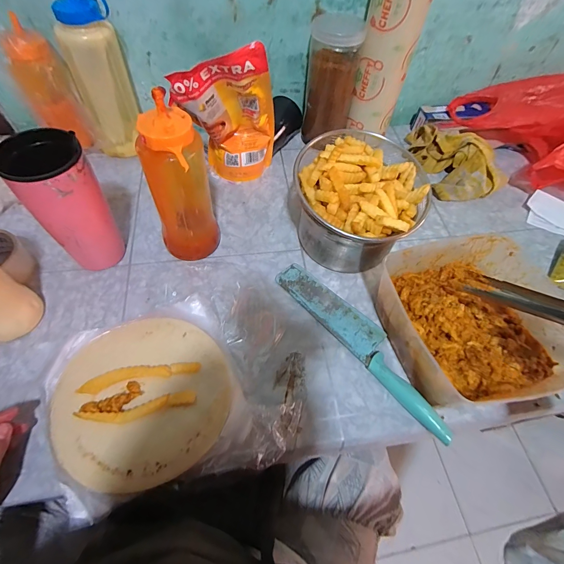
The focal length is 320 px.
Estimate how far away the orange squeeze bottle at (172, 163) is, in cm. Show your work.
Edge pixels: (152, 89), (204, 258)
Physical size ≈ 24.0 cm
Apparent size = √((204 − 152)² + (258 − 89)²) = 177 px
Distance = focal length × physical size / apparent size = 320 × 24.0 / 177 = 43.4 cm
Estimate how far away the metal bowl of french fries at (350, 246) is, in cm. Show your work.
Edge pixels: (358, 130), (358, 273)
Physical size ≈ 21.8 cm
Apparent size = 273 − 130 = 143 px
Distance = focal length × physical size / apparent size = 320 × 21.8 / 143 = 48.8 cm
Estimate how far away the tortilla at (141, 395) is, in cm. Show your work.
Edge pixels: (49, 406), (231, 406)
Physical size ≈ 21.1 cm
Apparent size = 231 − 49 = 182 px
Distance = focal length × physical size / apparent size = 320 × 21.1 / 182 = 37.1 cm
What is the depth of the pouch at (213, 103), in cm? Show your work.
Edge pixels: (247, 44), (246, 181)
Physical size ≈ 21.9 cm
Apparent size = √((247 − 246)² + (181 − 44)²) = 137 px
Distance = focal length × physical size / apparent size = 320 × 21.9 / 137 = 51.2 cm
